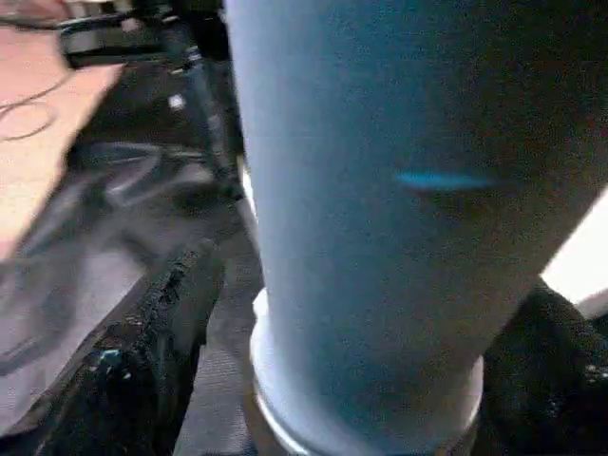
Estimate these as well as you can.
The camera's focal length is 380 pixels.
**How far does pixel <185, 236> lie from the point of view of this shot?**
around 17.0 cm

